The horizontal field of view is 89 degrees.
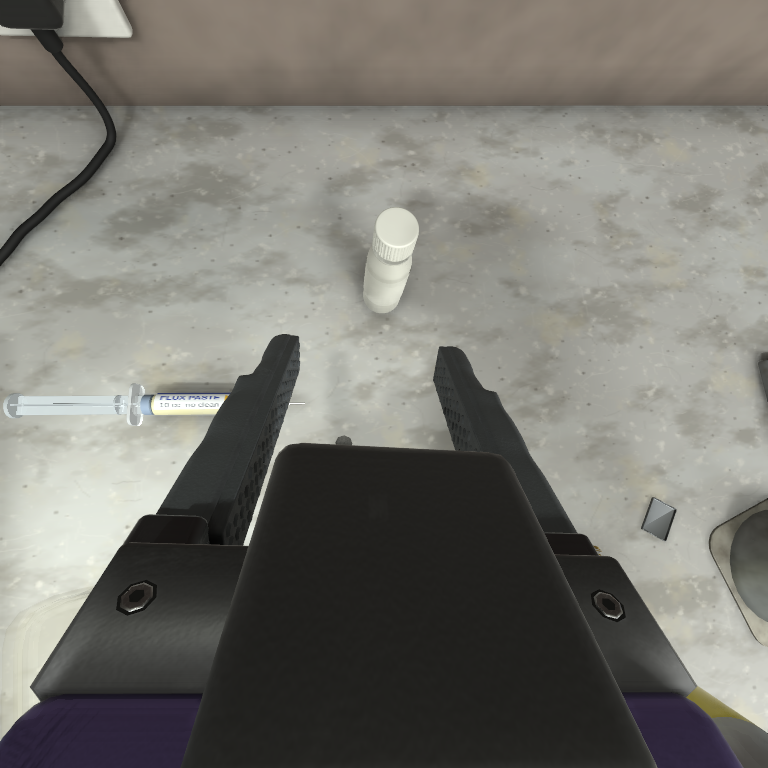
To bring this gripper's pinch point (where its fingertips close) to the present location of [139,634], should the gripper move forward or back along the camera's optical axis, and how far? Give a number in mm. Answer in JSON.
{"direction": "back", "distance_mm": 120}

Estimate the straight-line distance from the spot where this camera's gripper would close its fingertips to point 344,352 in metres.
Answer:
0.12

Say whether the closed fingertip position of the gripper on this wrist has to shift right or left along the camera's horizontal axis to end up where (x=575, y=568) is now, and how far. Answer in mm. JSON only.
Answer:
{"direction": "right", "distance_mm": 38}

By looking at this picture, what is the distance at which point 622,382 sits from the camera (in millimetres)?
306

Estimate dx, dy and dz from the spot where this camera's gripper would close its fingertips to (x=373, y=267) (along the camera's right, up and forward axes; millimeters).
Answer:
(0, 59, 65)

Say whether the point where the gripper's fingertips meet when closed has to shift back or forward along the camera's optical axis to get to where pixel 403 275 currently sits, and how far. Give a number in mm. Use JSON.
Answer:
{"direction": "forward", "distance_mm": 68}

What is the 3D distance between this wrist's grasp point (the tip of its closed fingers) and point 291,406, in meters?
0.13

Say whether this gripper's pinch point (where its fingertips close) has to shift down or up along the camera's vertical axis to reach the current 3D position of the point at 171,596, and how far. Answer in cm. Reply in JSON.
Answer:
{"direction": "down", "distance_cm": 4.0}

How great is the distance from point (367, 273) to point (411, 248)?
4.3 centimetres

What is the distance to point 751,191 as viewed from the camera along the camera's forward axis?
0.35 meters

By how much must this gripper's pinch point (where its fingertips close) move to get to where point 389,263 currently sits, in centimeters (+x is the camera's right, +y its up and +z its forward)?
(1.0, 5.8, 5.2)

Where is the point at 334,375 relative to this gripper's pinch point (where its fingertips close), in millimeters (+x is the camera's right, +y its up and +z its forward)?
(-30, -5, 117)

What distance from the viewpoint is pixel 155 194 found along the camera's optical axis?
294mm

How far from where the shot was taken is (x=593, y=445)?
0.29 meters

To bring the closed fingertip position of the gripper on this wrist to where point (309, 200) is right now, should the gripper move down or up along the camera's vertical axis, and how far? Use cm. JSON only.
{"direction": "up", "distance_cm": 13.4}

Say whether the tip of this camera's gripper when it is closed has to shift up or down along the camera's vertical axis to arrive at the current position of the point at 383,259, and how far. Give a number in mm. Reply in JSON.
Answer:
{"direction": "up", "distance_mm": 60}

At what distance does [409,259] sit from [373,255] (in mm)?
22

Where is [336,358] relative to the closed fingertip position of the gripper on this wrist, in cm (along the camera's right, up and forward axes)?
(-2.9, 0.8, 11.9)

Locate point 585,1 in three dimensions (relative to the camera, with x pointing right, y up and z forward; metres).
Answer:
(0.136, 0.259, 0.261)

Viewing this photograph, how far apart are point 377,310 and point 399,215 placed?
0.301ft
